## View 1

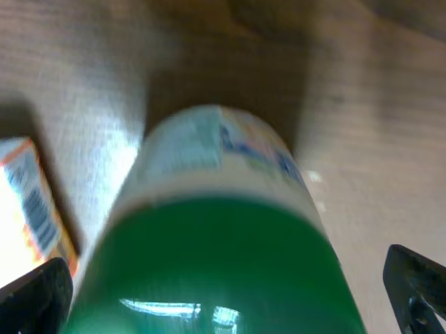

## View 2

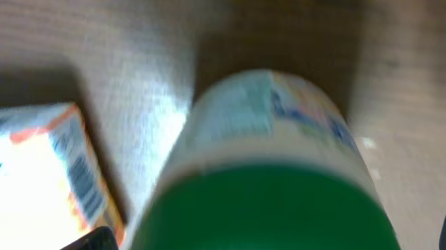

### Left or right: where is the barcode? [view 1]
Left

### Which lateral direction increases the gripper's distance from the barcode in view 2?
Right

